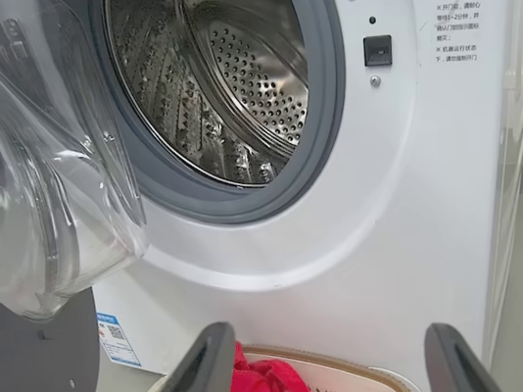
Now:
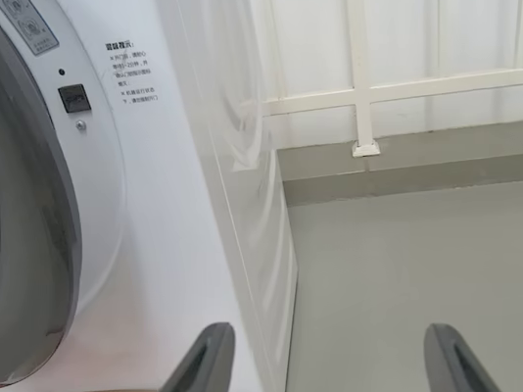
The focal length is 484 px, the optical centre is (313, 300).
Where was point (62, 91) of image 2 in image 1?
[367, 42]
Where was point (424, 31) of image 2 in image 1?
out of view
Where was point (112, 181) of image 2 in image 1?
[389, 145]
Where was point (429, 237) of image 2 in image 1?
out of view
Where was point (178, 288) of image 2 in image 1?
[424, 269]
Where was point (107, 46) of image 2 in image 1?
out of view
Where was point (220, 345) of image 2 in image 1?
on the gripper
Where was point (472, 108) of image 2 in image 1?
out of view
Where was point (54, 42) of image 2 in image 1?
out of view
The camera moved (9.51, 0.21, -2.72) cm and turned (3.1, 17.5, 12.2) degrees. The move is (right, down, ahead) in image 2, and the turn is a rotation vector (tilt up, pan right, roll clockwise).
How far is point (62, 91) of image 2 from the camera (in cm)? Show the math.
Same point in image 1: (367, 42)
Lens distortion: small
With the camera's turn undone = (367, 42) rotated by (-3.1, -17.5, -12.2) degrees = (166, 78)
Disparity in x = 166 - 62 = 104 px
Pixels from centre = 166 - 313 = -147 px
Depth = (focal length * move right - pixels from centre * move ahead) / disparity = (484 * 9.51 - (-147) * (-2.72)) / 104 = (4602.84 - 399.84) / 104 = 4203 / 104 = 40.4 cm
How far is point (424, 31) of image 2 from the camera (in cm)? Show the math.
Same point in image 1: out of view, so can't triangulate
Estimated depth ≈ 121.8 cm
